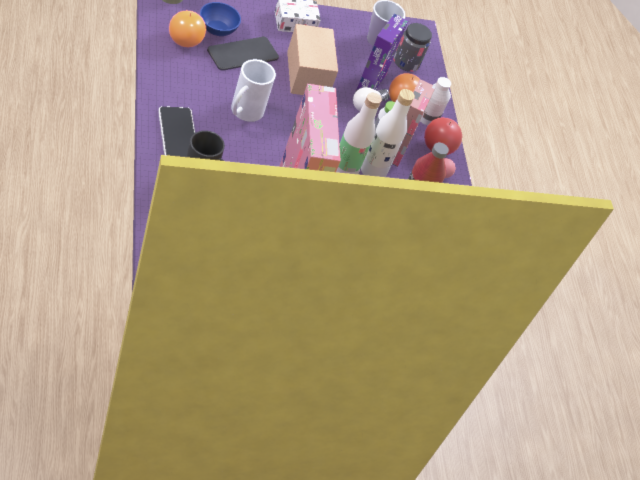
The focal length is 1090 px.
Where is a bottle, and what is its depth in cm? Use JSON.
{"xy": [358, 136], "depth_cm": 218.5}
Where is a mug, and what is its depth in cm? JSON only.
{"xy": [253, 90], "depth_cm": 226.3}
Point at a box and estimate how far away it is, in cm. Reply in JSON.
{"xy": [311, 58], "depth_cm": 237.8}
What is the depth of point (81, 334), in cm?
297.6
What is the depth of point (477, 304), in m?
2.012
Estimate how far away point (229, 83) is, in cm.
239.0
